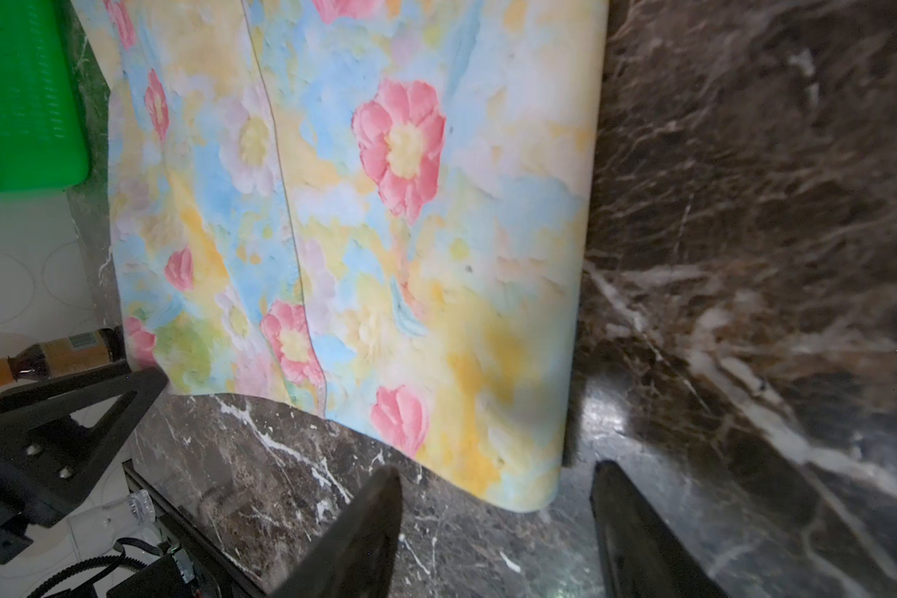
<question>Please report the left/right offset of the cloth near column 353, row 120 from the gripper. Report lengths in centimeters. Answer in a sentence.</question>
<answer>The left/right gap between the gripper fingers and the cloth near column 353, row 120 measures 5.2 cm left.</answer>
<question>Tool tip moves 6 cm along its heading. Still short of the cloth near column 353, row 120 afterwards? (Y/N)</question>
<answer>Y</answer>
